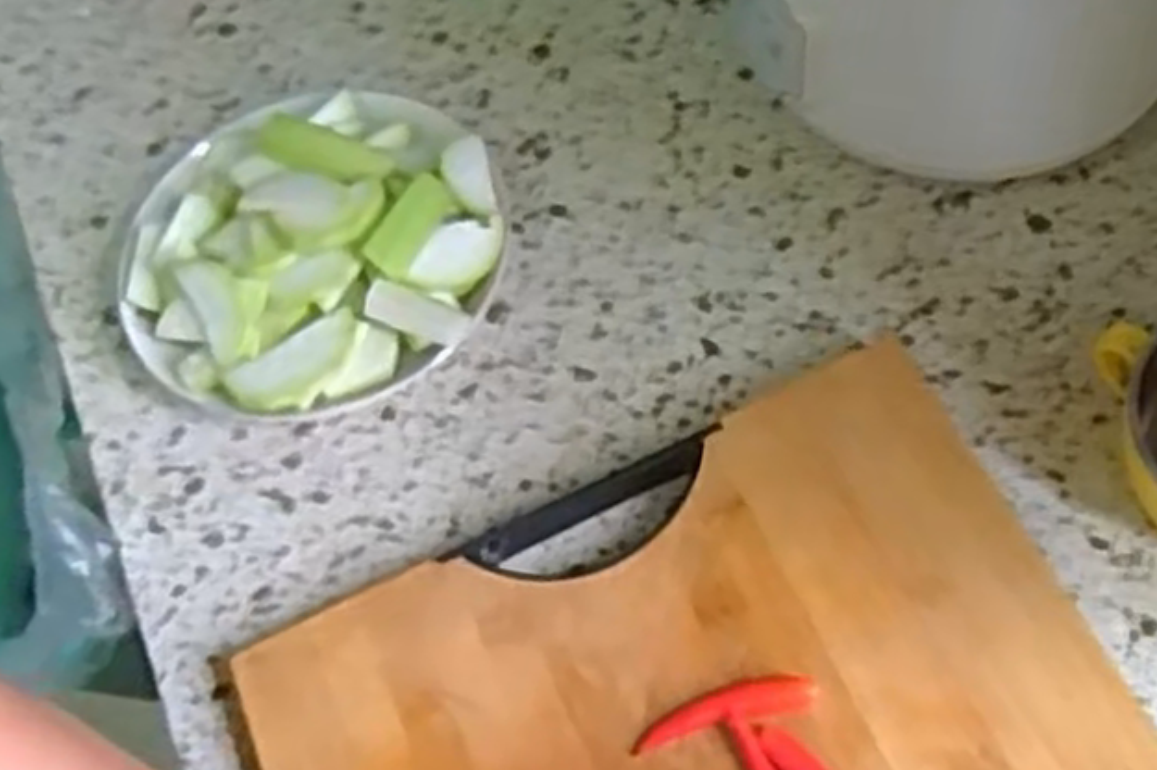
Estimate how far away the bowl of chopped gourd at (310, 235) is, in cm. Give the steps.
Opposite edges: (120, 253), (505, 253)
Real size ~ 17.1 cm
Size in the image = 505 - 120 = 385 px
Focal length ~ 1300 px
Distance = focal length * real size / size in the image = 1300 * 17.1 / 385 = 57.7 cm
